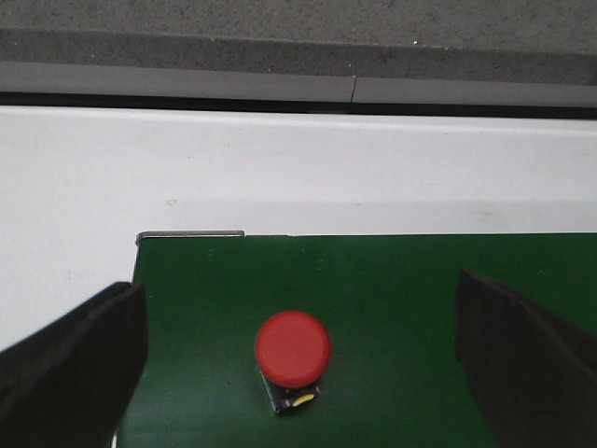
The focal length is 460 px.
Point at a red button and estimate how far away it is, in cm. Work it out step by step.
Position in the image: (293, 347)
Endpoints: (280, 384), (304, 313)
Apparent span = √((304 - 280)² + (384 - 313)²) = 75 px
True span ≈ 4.0 cm
Distance from the camera = focal length × true span / apparent span = 460 × 4.0 / 75 = 24.5 cm
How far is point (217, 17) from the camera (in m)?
0.432
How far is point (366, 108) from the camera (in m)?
0.510
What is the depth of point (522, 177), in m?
0.472
